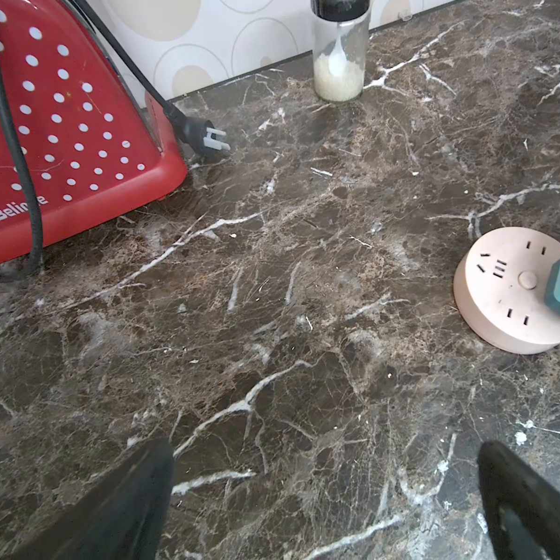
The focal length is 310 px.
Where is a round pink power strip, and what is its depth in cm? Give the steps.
Location: (502, 273)
Opposite edges: (505, 228), (523, 354)
Apparent size = √((523 - 505)² + (354 - 228)²) = 127 px
Real size ≈ 10.3 cm
Distance from the camera = focal length × real size / apparent size = 310 × 10.3 / 127 = 25.1 cm
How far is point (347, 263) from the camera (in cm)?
30.6
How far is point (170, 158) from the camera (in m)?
0.322
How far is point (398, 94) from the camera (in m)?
0.404
